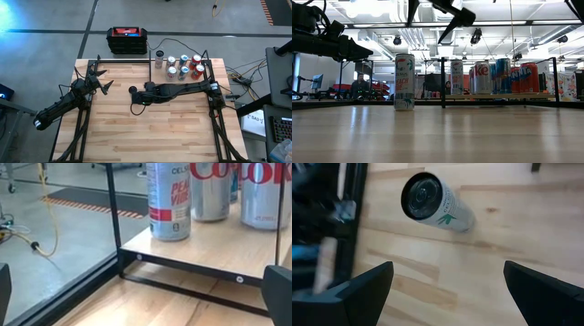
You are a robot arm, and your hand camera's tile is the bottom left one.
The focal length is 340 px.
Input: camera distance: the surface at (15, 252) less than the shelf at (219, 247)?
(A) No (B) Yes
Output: (A)
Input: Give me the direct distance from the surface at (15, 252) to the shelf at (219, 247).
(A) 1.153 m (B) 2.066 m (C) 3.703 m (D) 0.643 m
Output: (B)
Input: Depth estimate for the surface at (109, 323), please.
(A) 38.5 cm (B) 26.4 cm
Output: (A)
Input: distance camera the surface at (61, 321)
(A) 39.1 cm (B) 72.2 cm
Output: (A)
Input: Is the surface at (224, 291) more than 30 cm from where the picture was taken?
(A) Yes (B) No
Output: (A)
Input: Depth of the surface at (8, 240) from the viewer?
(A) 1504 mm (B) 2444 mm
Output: (B)
